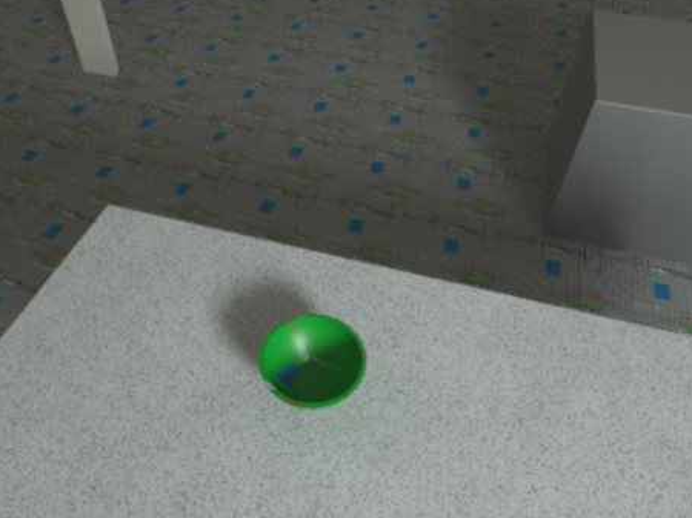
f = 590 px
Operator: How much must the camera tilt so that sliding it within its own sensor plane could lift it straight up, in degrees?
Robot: 48
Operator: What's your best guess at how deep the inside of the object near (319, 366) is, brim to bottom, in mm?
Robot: 37
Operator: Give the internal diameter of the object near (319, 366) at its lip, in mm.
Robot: 91
